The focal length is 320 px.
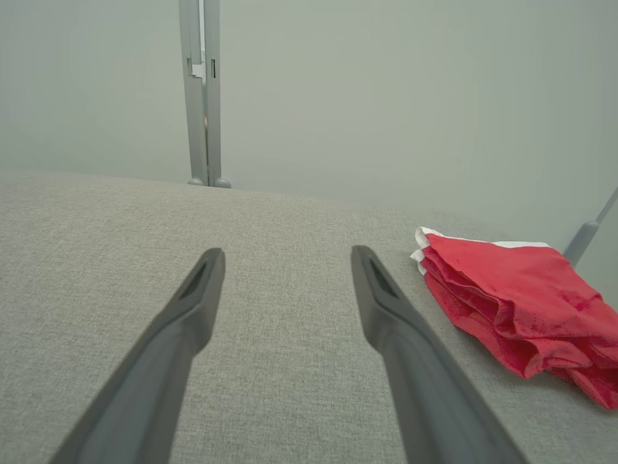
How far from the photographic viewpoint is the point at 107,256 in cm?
26.8

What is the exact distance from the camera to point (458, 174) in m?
0.79

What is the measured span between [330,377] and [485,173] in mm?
736

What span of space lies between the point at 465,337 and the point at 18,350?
0.32m

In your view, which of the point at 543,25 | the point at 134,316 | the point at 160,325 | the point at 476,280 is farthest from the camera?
the point at 543,25

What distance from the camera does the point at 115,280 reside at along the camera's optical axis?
0.25 metres

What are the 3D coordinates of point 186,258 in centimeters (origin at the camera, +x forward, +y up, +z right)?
(28.4, -2.4, -11.4)

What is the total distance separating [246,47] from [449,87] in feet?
1.39

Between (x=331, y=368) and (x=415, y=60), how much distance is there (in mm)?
644

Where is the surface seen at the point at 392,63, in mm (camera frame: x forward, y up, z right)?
(651, 339, 166)

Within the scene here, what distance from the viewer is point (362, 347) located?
0.24 m

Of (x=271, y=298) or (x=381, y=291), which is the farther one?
(x=271, y=298)

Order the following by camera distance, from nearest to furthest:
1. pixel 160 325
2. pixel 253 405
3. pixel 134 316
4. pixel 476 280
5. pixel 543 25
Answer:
pixel 160 325
pixel 253 405
pixel 134 316
pixel 476 280
pixel 543 25

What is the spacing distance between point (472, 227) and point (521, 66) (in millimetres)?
432

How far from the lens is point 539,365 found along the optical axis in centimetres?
21.5

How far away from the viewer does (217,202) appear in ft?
1.30

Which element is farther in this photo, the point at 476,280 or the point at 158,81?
the point at 158,81

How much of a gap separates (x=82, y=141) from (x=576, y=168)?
1.17 m

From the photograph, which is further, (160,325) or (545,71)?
(545,71)

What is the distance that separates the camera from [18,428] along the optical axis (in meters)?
0.15

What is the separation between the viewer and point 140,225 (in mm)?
317

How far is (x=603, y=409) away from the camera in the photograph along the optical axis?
232 mm

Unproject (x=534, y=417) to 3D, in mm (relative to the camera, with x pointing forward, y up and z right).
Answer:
(217, -122, 147)
